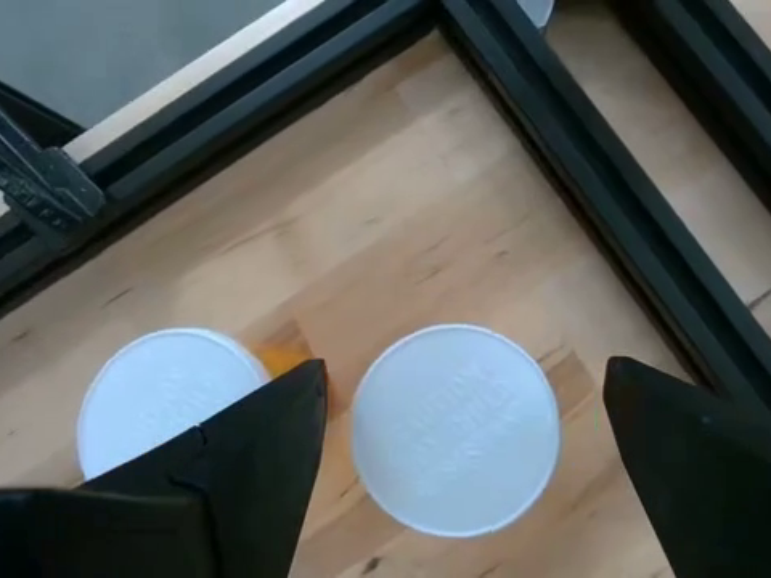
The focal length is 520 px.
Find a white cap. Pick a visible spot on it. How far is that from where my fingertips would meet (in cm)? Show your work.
Where the fingertips would meet: pixel (475, 377), depth ~ 10.9 cm
White cap: pixel (455, 440), depth ~ 10.3 cm
Ahead = object depth - fingertip depth = 10.3 - 10.9 = -0.6 cm
Right of the fingertips ~ -0.4 cm
Down from the fingertips ~ 1.2 cm
Distance = sqrt(ahead**2 + right**2 + down**2) = sqrt((-0.6)**2 + (-0.4)**2 + 1.2**2) = 1.4 cm
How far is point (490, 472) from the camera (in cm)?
10.1
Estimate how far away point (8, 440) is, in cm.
18.5
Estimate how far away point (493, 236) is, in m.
0.181
